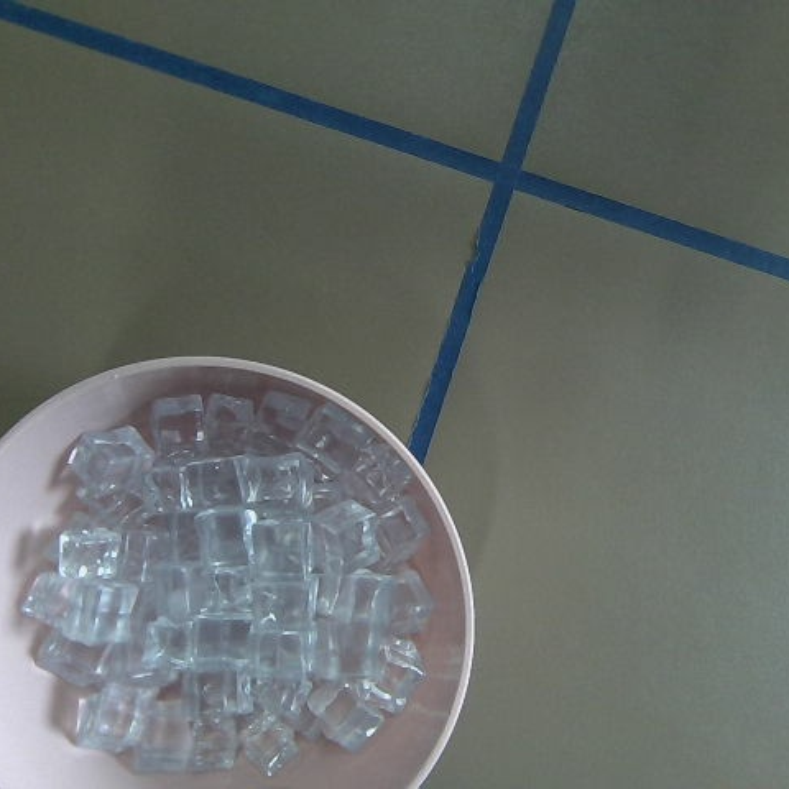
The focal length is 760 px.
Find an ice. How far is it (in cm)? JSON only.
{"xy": [178, 418], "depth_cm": 32.4}
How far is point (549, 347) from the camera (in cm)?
37.7
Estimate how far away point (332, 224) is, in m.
0.372
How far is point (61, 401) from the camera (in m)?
0.278
